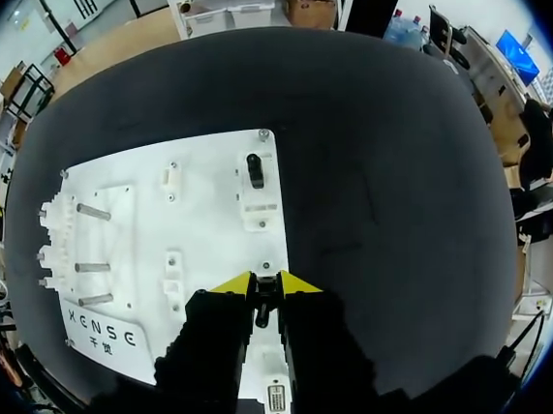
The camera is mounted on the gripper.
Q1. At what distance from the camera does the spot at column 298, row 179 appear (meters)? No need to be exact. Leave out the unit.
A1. 0.17

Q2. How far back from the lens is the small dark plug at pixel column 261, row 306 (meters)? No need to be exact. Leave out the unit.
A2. 0.09

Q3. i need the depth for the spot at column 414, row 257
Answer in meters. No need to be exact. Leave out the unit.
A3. 0.16

